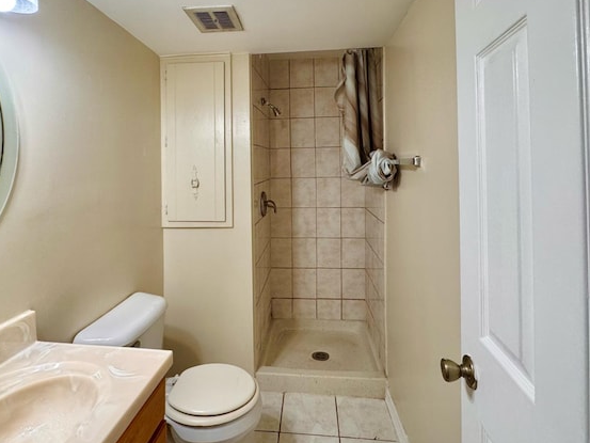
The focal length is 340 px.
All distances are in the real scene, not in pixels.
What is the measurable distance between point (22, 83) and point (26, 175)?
0.93 ft

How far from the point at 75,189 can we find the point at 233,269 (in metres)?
1.00

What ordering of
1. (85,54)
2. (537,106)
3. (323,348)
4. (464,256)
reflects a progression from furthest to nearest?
(323,348), (85,54), (464,256), (537,106)

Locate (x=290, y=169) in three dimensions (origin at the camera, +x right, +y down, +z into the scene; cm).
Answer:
(-4, -44, 289)

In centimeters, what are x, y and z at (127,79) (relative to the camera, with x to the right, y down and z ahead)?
(-80, -68, 159)

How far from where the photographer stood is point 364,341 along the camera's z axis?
270cm

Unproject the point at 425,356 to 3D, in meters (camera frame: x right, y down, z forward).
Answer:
(0.52, 0.54, 1.39)

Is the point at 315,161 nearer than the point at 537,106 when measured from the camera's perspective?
No

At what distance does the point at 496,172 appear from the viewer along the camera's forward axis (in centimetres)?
60

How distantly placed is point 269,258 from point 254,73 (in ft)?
4.70

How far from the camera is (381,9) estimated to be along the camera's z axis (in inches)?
58.2

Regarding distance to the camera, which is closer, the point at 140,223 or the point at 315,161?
the point at 140,223

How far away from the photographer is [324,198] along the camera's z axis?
2903 millimetres

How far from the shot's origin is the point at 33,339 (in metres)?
1.02

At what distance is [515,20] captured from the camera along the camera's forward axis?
0.53 meters

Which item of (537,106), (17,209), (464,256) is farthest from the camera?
(17,209)

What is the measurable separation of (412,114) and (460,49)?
75 centimetres

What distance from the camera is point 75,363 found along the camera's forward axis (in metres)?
0.91

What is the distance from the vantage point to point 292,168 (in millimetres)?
2885

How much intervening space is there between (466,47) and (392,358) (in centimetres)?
170

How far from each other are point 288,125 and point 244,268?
4.57 ft

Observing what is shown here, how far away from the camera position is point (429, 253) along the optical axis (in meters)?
1.33

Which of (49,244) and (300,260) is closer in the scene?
(49,244)
